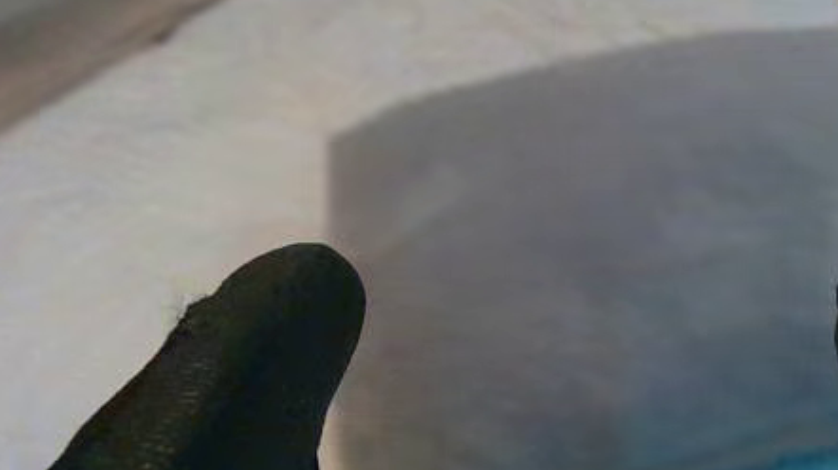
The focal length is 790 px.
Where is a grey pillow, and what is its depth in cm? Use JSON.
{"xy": [603, 247], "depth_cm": 27.6}
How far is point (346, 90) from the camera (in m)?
0.692
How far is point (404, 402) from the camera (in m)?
0.258
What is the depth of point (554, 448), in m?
0.251
